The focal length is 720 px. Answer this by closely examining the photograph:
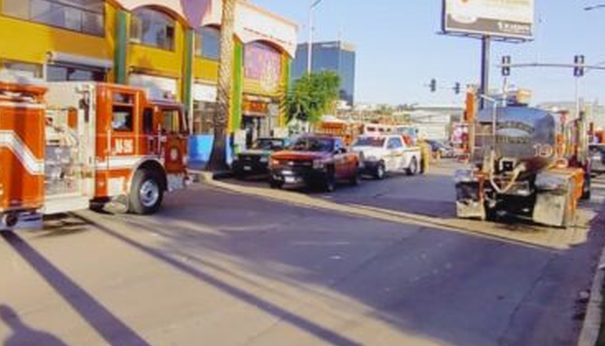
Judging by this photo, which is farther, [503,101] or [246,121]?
[246,121]

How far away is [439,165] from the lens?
41512 millimetres

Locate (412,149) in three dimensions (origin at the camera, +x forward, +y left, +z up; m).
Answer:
(31.35, -4.78, 1.05)

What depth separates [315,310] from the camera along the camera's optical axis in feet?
25.4

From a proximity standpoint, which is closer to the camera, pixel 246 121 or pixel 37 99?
pixel 37 99

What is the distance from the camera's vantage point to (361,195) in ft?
67.9

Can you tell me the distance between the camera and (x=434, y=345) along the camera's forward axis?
6.75 meters

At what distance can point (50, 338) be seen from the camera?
641 centimetres

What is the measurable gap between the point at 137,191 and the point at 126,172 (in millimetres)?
557

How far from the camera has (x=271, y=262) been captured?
33.4ft

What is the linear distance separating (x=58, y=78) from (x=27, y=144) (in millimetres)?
11485

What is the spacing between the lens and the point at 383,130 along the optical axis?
4045 centimetres

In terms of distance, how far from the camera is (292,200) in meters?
18.5

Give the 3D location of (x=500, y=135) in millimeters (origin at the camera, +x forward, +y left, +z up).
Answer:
(16449, -4498, 853)

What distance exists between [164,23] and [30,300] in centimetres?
2121

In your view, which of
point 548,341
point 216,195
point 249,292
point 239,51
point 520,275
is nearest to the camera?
point 548,341

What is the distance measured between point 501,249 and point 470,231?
1785mm

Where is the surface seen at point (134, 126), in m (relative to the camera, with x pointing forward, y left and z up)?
(14.30, 3.35, 0.94)

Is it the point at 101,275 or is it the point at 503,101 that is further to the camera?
the point at 503,101

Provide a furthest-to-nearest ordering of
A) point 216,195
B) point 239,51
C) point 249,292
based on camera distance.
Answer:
point 239,51 > point 216,195 > point 249,292

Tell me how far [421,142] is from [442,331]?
29078 millimetres

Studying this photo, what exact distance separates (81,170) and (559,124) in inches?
444

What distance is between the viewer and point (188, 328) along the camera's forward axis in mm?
6876
